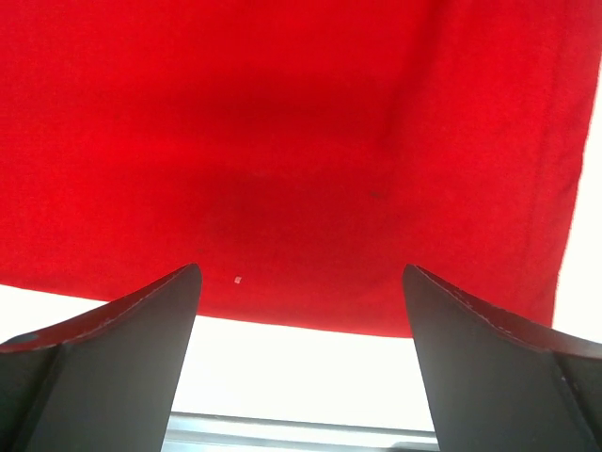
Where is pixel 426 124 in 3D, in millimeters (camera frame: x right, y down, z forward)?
(68, -58, 199)

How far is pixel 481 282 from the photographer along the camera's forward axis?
21.8 cm

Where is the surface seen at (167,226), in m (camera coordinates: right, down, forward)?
(-0.080, -0.003, 0.219)

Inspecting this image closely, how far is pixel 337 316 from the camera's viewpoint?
228mm

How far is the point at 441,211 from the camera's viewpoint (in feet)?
0.69

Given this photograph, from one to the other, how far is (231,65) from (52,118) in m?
0.11

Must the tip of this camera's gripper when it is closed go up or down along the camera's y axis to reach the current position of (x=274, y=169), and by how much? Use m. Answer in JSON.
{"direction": "up", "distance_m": 0.052}

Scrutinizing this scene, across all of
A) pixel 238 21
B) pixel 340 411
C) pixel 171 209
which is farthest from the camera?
pixel 340 411

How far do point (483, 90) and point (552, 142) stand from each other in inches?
1.91

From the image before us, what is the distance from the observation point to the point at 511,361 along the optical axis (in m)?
0.07

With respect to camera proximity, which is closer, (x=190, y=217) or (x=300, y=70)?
(x=300, y=70)

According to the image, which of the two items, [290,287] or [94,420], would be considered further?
[290,287]

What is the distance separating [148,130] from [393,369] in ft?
0.68

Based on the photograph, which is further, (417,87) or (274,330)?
(274,330)

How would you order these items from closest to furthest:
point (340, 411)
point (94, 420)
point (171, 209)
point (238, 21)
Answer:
1. point (94, 420)
2. point (238, 21)
3. point (171, 209)
4. point (340, 411)

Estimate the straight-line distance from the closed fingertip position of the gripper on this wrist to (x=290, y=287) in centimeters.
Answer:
7.7

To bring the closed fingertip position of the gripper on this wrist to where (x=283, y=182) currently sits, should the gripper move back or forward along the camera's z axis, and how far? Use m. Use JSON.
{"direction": "forward", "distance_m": 0.061}

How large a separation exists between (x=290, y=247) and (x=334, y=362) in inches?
3.18

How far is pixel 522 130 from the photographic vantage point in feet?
0.65

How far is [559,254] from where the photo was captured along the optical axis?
21.2cm

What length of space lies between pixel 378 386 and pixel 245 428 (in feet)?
0.31

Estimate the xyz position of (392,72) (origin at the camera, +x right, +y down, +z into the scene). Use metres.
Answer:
(0.048, -0.084, 0.194)

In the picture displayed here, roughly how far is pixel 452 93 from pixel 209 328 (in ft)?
0.65

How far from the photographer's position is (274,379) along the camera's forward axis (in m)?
0.24

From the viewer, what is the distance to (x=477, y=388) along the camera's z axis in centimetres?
8.7

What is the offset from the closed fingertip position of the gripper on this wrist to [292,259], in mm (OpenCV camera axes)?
(-5, -1, 71)

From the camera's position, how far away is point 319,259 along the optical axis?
0.22m
